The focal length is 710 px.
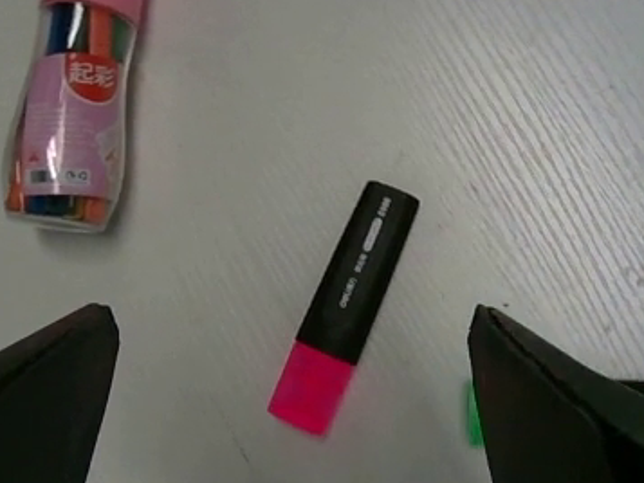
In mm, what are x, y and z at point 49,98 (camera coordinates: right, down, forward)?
(-112, -59, 290)

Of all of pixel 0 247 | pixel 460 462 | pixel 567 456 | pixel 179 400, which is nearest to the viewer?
pixel 567 456

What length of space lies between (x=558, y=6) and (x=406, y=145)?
8.5 cm

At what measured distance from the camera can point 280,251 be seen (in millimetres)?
307

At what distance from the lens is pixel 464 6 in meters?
0.301

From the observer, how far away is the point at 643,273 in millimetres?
276

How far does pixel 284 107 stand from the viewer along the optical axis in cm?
31.3

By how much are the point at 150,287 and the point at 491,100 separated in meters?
0.170

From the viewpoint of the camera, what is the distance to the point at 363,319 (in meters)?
0.285

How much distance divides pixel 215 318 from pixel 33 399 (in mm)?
203

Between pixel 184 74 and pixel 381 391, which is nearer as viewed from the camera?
pixel 381 391

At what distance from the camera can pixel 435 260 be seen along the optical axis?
0.293 meters

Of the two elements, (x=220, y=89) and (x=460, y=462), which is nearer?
(x=460, y=462)

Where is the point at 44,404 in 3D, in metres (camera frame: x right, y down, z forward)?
(-0.044, 0.026, 0.112)

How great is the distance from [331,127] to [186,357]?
12.0 centimetres

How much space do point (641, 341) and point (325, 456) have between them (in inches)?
5.31

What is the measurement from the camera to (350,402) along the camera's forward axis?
0.295 meters

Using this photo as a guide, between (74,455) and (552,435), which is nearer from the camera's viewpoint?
(552,435)

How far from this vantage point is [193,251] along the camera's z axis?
31.6 cm

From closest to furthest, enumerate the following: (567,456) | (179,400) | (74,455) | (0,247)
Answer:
(567,456) → (74,455) → (179,400) → (0,247)

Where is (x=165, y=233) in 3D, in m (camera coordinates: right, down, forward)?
(-0.071, -0.004, 0.320)

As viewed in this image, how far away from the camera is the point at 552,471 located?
10.0 cm

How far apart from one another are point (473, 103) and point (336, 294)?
99 millimetres
